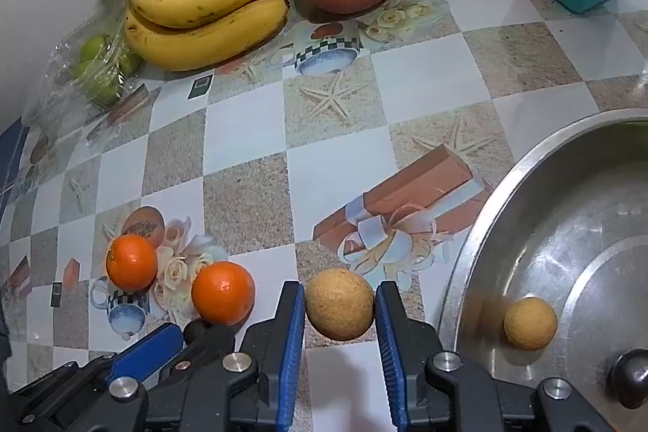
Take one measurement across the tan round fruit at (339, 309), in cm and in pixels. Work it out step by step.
Real size ~ 2.5 cm
Edges: (339, 268), (339, 340)
Apparent size = 340 - 268 = 72 px
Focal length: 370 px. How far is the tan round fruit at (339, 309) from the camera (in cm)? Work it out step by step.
Depth = focal length * real size / apparent size = 370 * 2.5 / 72 = 12.8 cm
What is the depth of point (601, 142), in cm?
15.1
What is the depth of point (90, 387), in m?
0.134
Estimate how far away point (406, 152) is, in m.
0.211
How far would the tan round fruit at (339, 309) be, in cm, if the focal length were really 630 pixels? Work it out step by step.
Depth = focal length * real size / apparent size = 630 * 2.5 / 72 = 21.9 cm
